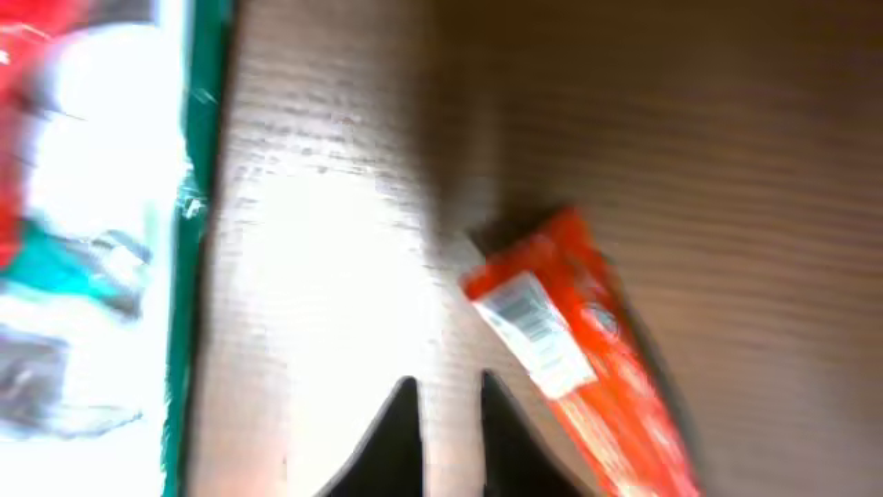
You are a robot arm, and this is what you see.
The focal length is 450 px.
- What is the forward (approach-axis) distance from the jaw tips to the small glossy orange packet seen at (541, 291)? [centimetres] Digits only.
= 2.1
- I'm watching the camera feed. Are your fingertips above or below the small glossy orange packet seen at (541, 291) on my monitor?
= below
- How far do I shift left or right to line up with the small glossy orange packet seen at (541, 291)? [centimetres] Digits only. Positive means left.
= -2.5
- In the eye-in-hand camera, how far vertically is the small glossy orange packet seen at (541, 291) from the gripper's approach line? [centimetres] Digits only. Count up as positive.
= +1.7
